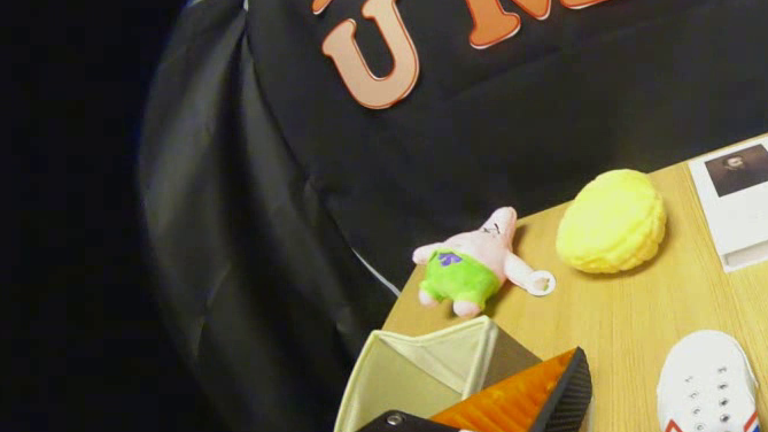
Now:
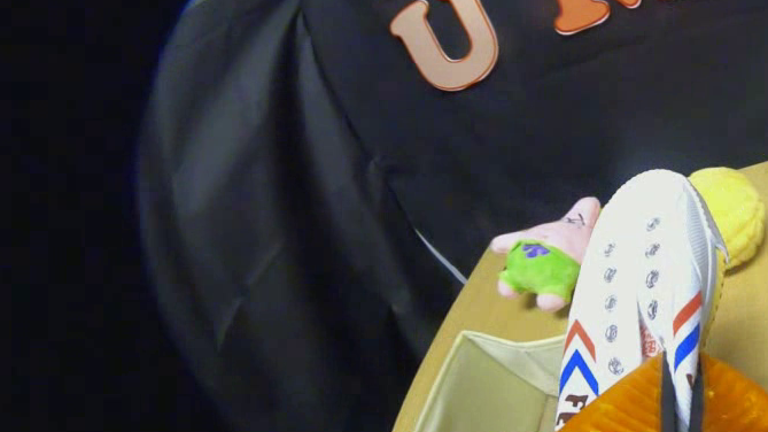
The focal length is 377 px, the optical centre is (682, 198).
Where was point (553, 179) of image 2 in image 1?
[476, 191]
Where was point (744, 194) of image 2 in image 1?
[639, 194]
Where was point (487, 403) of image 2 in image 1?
[403, 399]
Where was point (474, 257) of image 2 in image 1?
[407, 272]
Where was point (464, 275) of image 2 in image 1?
[398, 290]
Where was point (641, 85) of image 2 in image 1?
[552, 94]
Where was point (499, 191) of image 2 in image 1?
[427, 205]
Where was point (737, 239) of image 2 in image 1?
[632, 238]
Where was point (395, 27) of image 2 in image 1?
[326, 46]
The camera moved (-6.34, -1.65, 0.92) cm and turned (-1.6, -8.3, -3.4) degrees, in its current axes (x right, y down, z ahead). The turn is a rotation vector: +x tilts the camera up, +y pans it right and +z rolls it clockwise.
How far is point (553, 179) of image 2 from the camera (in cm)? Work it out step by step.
In image 1: (476, 191)
Lens distortion: too large to triangulate
Depth ≈ 87.3 cm
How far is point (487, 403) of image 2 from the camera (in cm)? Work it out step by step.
In image 1: (403, 399)
Lens distortion: too large to triangulate
Depth ≈ 28.0 cm
